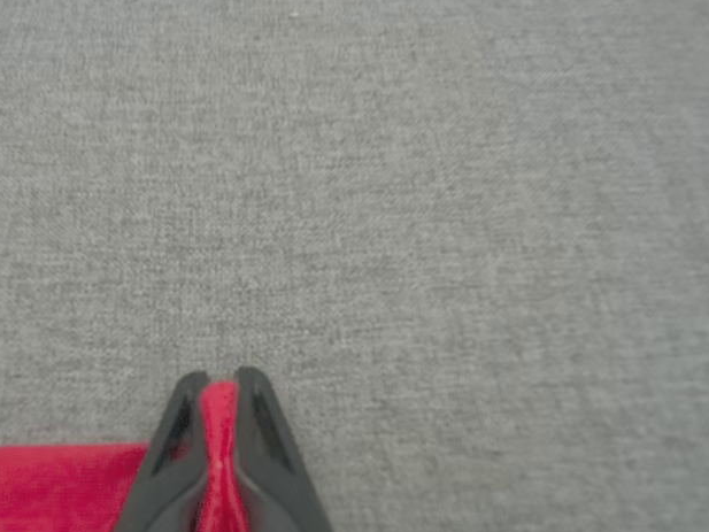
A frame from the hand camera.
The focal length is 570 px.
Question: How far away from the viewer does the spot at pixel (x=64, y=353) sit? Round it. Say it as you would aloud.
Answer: nine centimetres

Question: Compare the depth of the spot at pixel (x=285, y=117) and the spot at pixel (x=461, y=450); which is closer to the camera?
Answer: the spot at pixel (x=461, y=450)

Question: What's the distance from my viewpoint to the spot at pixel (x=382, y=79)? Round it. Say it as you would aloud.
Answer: fourteen centimetres

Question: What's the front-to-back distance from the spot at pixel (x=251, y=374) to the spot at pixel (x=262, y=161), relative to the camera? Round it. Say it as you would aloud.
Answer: three centimetres

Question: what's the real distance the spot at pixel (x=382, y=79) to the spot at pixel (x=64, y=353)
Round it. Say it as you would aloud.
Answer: nine centimetres

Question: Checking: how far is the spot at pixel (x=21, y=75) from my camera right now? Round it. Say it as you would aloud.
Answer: twelve centimetres

